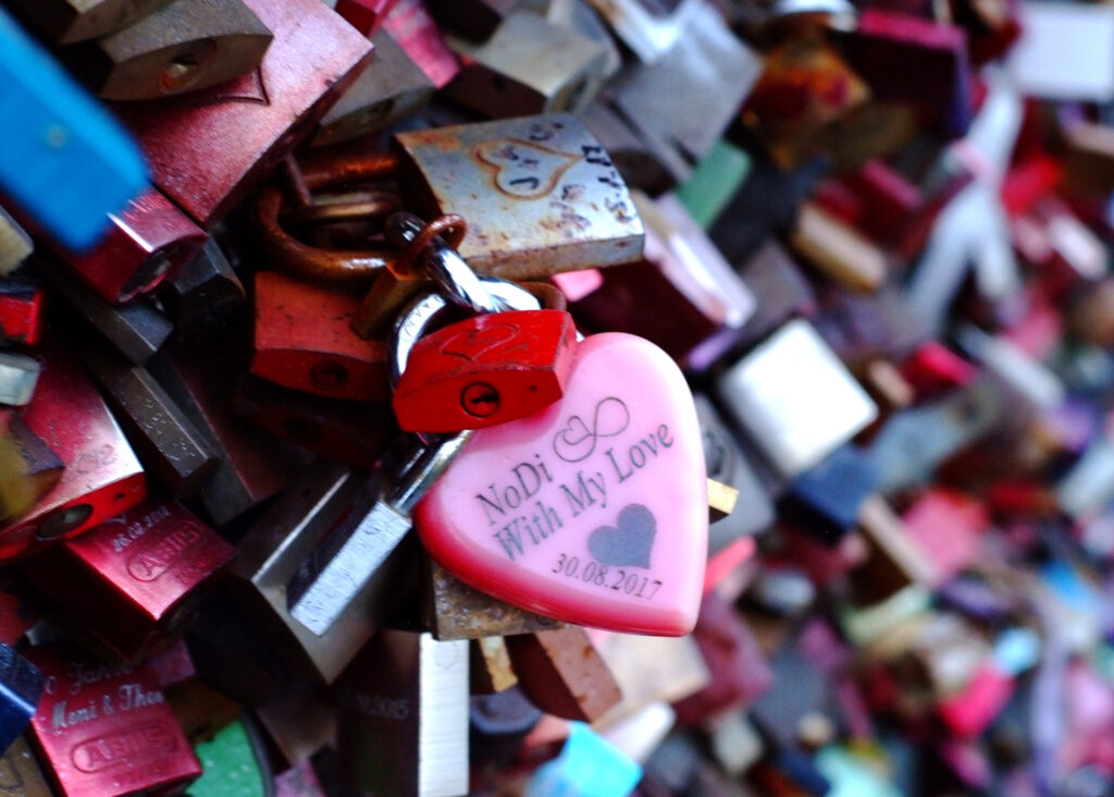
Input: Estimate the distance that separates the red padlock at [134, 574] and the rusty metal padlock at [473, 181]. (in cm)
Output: 9.4 centimeters
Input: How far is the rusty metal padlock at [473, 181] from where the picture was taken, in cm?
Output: 30.5 centimeters
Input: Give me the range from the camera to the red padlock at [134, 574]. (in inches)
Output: 11.2 inches
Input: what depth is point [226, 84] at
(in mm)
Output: 285 millimeters
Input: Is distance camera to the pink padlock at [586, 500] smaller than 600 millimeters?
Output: Yes
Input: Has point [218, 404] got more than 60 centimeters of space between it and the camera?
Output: No
